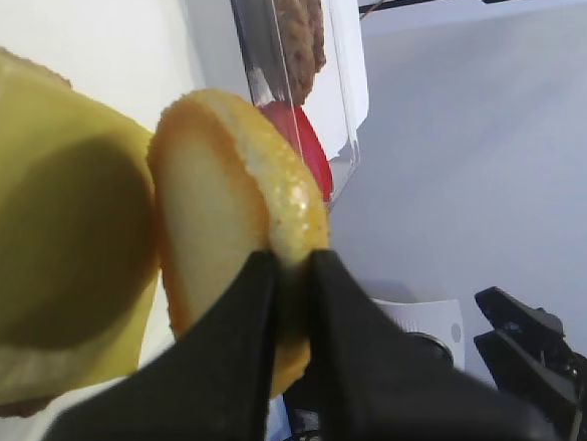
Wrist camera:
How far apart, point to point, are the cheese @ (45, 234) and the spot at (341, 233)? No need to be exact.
approx. 184 cm
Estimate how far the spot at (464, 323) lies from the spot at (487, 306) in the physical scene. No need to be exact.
approx. 166 cm
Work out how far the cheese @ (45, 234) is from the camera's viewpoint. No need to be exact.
approx. 14 cm
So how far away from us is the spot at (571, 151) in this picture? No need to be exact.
approx. 151 cm
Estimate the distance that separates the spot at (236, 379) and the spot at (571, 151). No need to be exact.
approx. 170 cm
